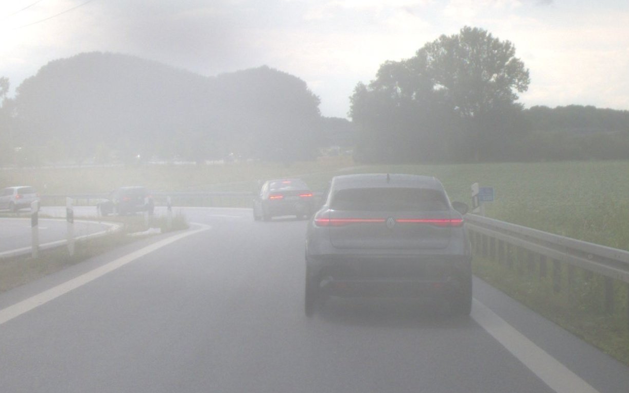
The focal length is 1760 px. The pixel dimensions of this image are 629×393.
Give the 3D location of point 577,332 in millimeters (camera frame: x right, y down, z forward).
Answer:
(2545, 1306, 17030)

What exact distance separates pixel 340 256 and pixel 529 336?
2042mm

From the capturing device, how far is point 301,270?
56.7 ft

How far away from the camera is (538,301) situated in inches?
825

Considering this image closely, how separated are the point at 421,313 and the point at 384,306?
1.21ft

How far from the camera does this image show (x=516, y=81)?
130 feet

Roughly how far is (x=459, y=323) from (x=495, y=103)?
22876 millimetres

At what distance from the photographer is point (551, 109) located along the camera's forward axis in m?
39.7

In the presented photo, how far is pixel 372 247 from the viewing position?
17.3 metres

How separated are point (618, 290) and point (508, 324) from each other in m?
2.06

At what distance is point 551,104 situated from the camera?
3956 cm

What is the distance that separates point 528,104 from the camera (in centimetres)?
3980

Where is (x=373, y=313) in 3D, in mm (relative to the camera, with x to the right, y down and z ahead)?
(580, 1143, 17307)

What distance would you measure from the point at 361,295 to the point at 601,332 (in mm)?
2369

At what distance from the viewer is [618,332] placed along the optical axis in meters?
17.1

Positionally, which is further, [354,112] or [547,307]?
[547,307]

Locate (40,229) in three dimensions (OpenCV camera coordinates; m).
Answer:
(-5.02, 0.60, 32.44)

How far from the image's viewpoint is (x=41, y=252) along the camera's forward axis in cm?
3251

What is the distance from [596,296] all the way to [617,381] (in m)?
6.95
